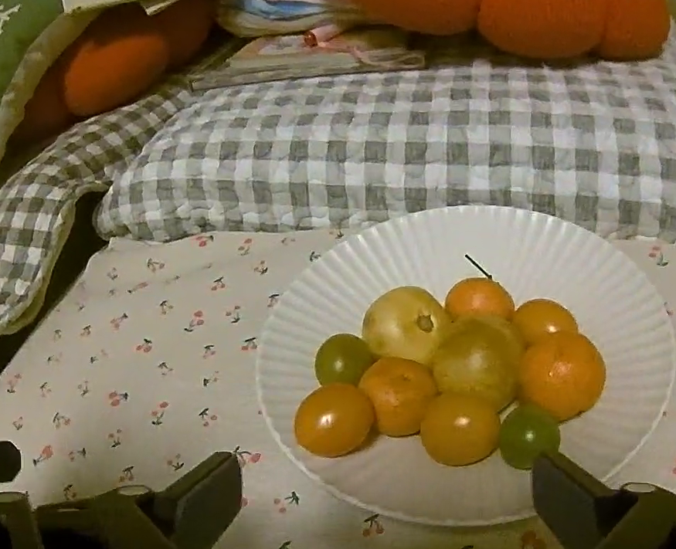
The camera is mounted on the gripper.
Operator: What's the 3D distance the spot at (534,132) to the spot at (259,117)?
Robot: 8.7 in
Operator: Report the depth value at the spot at (189,8).
Robot: 24.4 in
Operator: Compare the depth of the spot at (432,347) and the spot at (402,161); which is closer to the camera?
Robot: the spot at (432,347)
Operator: Depth estimate for the spot at (565,302), please.
Robot: 11.9 in
Operator: Depth of the spot at (144,2) from the viewer?
Robot: 21.7 in
Operator: what is distance of the spot at (259,117) to the camera
Robot: 18.3 in
Operator: what depth is the spot at (534,132) at
Robot: 15.1 in
